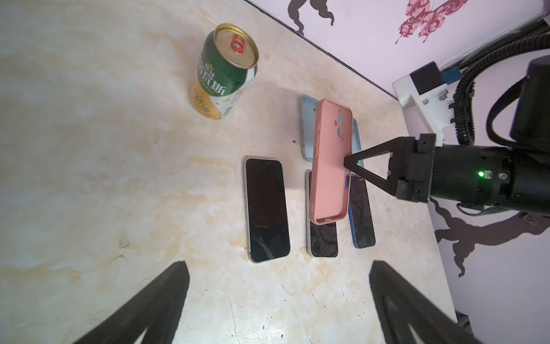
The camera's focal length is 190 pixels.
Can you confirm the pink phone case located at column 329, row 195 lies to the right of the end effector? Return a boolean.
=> True
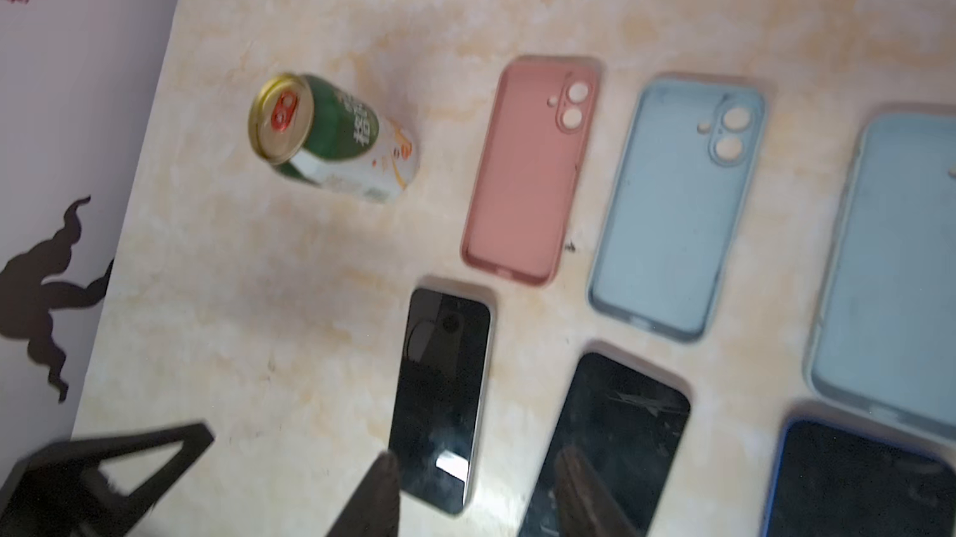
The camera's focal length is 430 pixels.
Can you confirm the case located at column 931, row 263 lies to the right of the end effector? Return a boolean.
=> True
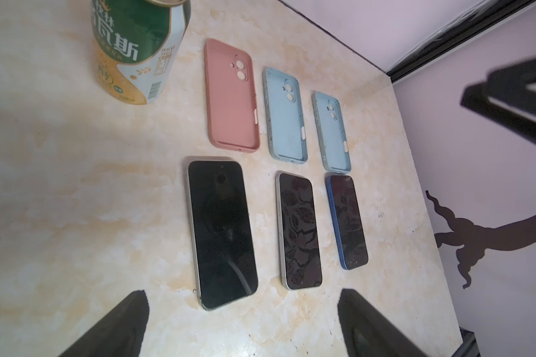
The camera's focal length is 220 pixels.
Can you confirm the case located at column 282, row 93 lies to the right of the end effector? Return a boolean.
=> True
